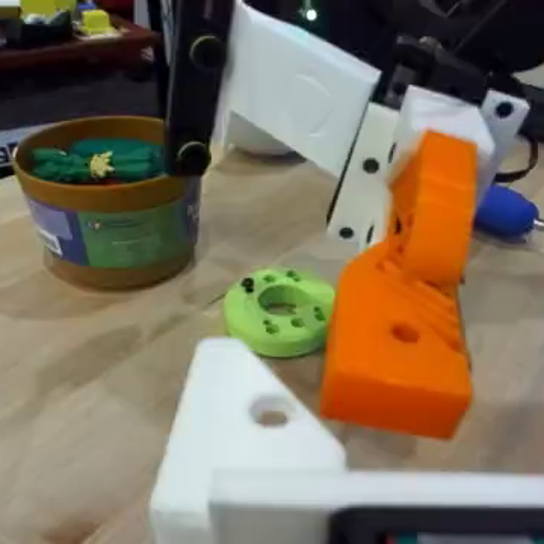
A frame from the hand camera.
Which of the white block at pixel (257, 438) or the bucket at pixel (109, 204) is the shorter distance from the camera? The white block.
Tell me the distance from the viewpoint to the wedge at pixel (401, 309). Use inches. 6.5 in.
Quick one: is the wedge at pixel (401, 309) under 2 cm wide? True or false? False.
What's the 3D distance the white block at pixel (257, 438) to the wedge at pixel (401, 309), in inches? 2.4 in.
